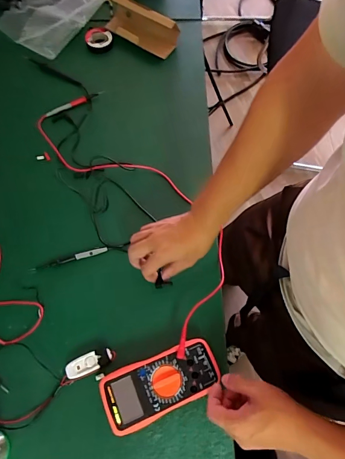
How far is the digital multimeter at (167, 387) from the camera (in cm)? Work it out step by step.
Endpoints: (104, 409), (217, 363)
Physical span ≈ 18.6 cm
Span in the image = √((217 − 104)² + (409 − 363)²) = 122 px
Focal length ≈ 340 px
Distance from the camera = focal length × physical span ÷ span in the image = 340 × 18.6 ÷ 122 = 51.8 cm
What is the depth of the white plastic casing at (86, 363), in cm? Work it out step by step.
Endpoints: (65, 374), (114, 353)
Physical span ≈ 8.4 cm
Span in the image = √((114 − 65)² + (374 − 353)²) = 53 px
Distance from the camera = focal length × physical span ÷ span in the image = 340 × 8.4 ÷ 53 = 53.9 cm
